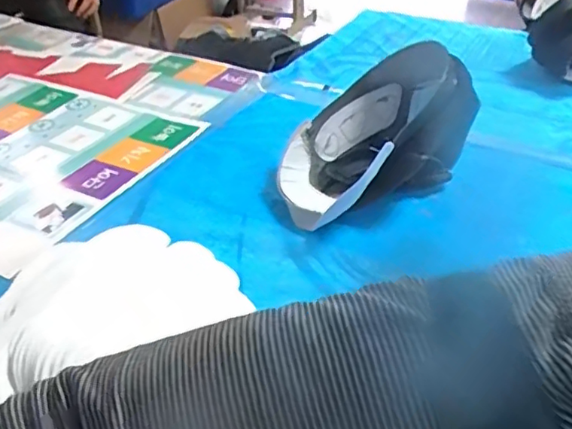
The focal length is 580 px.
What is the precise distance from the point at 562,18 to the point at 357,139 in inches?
19.19

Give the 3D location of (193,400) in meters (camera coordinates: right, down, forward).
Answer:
(-0.037, 0.074, 0.233)

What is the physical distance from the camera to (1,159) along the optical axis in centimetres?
85.7

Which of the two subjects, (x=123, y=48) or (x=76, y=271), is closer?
(x=76, y=271)

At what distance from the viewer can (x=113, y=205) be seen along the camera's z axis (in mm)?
773

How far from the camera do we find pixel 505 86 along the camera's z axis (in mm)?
1056

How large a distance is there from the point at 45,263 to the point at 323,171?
1.183 feet

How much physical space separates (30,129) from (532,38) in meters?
0.895

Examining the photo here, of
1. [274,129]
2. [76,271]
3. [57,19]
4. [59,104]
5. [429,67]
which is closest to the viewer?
[76,271]

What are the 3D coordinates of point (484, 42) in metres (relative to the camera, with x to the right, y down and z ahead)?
(0.426, -0.369, 1.253)

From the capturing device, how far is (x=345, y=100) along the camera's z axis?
81.0cm

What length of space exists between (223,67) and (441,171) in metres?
0.575

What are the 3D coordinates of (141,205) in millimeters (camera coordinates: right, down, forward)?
(-193, -13, 782)

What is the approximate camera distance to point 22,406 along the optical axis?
22.4cm

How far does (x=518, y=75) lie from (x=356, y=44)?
0.358 meters

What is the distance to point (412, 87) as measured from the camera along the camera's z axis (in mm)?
821

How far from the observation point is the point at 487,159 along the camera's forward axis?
0.835 metres

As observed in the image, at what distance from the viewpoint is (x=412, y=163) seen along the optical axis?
2.372 feet

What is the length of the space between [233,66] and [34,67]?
0.376 m

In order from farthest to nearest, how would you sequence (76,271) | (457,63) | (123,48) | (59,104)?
(123,48), (59,104), (457,63), (76,271)

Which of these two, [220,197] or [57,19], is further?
[57,19]

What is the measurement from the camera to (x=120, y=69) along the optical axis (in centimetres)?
112.4
